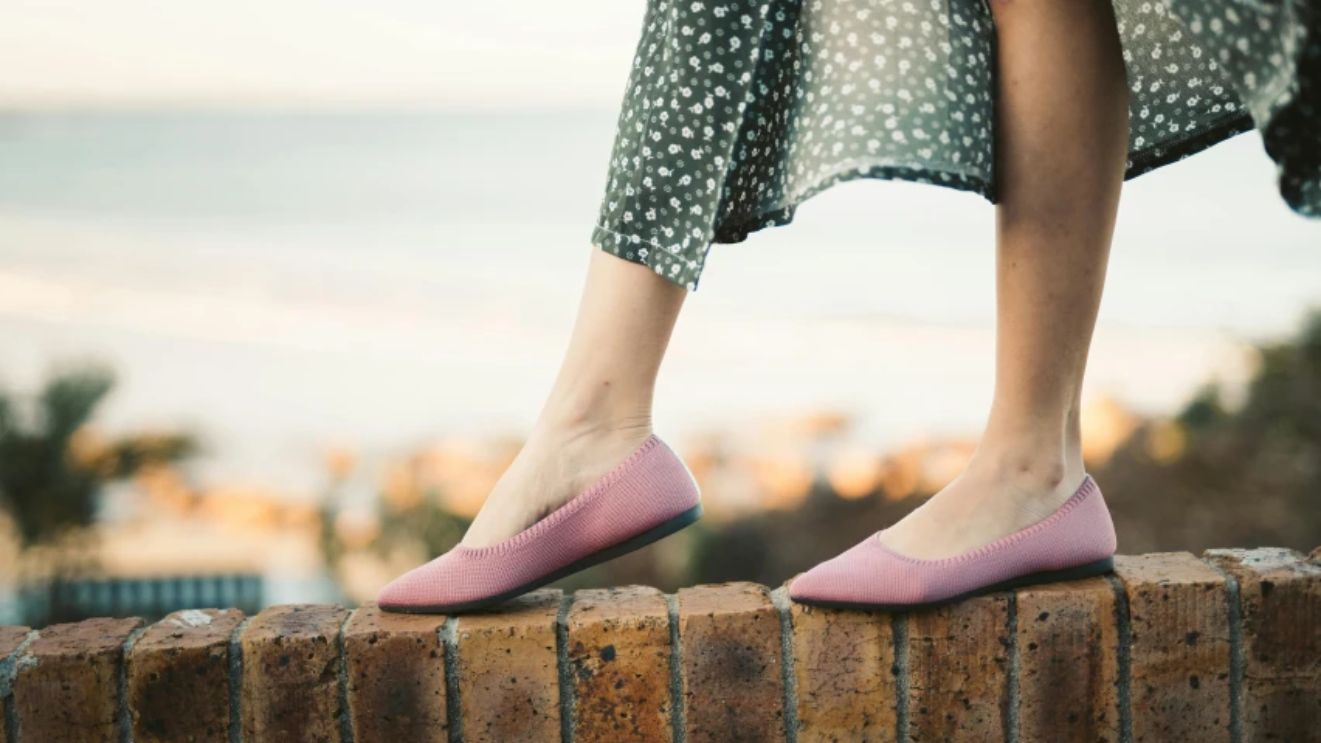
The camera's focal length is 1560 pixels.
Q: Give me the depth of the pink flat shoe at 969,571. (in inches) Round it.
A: I'd say 44 inches.
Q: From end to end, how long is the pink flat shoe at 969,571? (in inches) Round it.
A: 9 inches.
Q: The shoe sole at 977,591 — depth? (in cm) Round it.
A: 113 centimetres from the camera.
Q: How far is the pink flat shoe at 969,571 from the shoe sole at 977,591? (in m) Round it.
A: Roughly 0.02 metres in a straight line.
